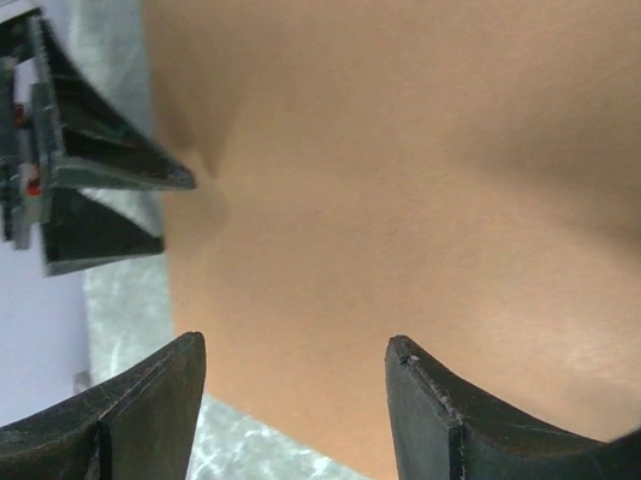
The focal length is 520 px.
Q1. Where along the depth axis is the brown board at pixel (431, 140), counting from the camera? Reply in plain English.
A1. Its depth is about 0.217 m.

Q2. Whether the brown board is to the gripper's right. (yes/no)
A2. Yes.

